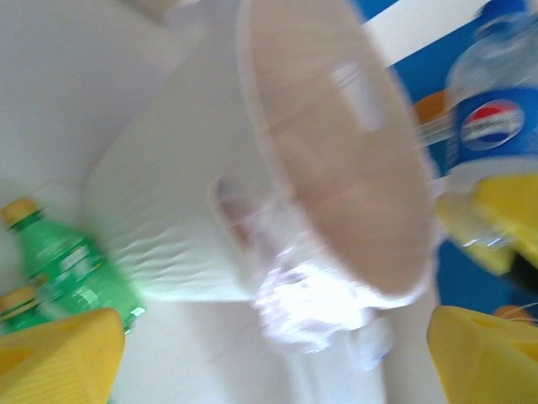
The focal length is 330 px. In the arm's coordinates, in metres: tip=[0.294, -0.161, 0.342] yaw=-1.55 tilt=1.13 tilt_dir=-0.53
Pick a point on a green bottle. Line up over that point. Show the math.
Green bottle: at (65, 265)
Spot straight below the gripper: (10, 346)
Gap right in the image ~ 0.012 m
Gap up in the image ~ 0.066 m
Image right, in the arm's axes = (cos(yaw), sin(yaw)) = (cos(-1.55), sin(-1.55)) = (0.021, -1.000)
Image up, in the arm's axes = (-sin(yaw), cos(yaw)) = (1.000, 0.021)
Move = gap right * image right + gap up * image up = 0.012 * (0.021, -1.000) + 0.066 * (1.000, 0.021) = (0.066, -0.011) m
New position = tip + move = (0.294, -0.161) + (0.066, -0.011) = (0.360, -0.172) m
Length of the move = sqrt(0.066**2 + (-0.011)**2) = 0.067 m
Lined up already (within 0.02 m)? 0.067 >= 0.02, so no
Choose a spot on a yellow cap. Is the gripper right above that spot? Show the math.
Yellow cap: at (19, 209)
Spot straight below the gripper: (10, 346)
Gap right in the image ~ -0.032 m (measured parallel to the ground, though from here the point appears right of the landing spot)
Gap up in the image ~ 0.111 m
Image right, in the arm's axes = (cos(yaw), sin(yaw)) = (cos(-1.55), sin(-1.55)) = (0.021, -1.000)
Image up, in the arm's axes = (-sin(yaw), cos(yaw)) = (1.000, 0.021)
Move = gap right * image right + gap up * image up = -0.032 * (0.021, -1.000) + 0.111 * (1.000, 0.021) = (0.110, 0.034) m
New position = tip + move = (0.294, -0.161) + (0.110, 0.034) = (0.404, -0.127) m
Length of the move = sqrt(0.110**2 + 0.034**2) = 0.115 m
Lined up (within 0.02 m)? 0.115 >= 0.02, so no
